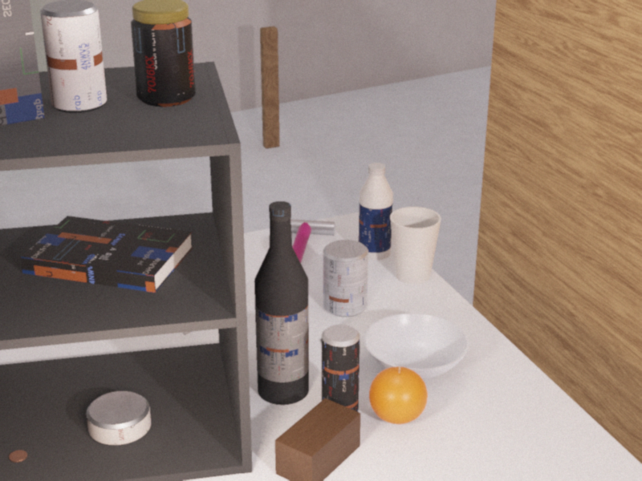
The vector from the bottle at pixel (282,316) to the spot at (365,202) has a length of 0.47 meters.
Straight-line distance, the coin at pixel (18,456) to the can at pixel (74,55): 0.54 meters.
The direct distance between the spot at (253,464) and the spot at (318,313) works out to 0.40 meters.
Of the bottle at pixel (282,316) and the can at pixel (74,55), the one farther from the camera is the bottle.
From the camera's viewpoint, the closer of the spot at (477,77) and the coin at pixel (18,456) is the coin at pixel (18,456).
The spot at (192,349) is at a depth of 1.63 meters.
